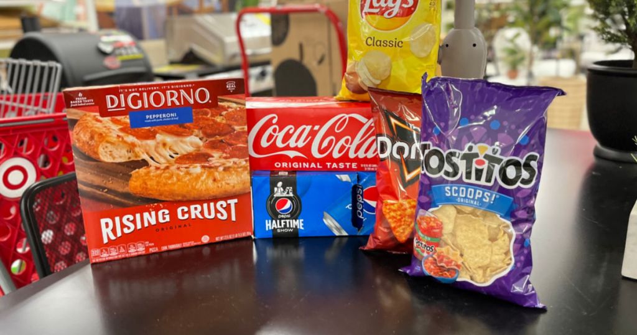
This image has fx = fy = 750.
So how far away from us is the digiorno pizza box @ 160,164 in this picture? In m, please. Reply in plain English.
Looking through the camera, the digiorno pizza box @ 160,164 is about 1.37 m away.
Tell me if the coca-cola box @ 311,134 is farther away than pixel 616,75.
No
How far back from the lens is the pepsi box @ 313,203? In m, please. Reply in plain English.
Looking through the camera, the pepsi box @ 313,203 is about 1.43 m away.
I need to know if the red doritos bag @ 395,168 is closer than 0.8 m to the camera.
No
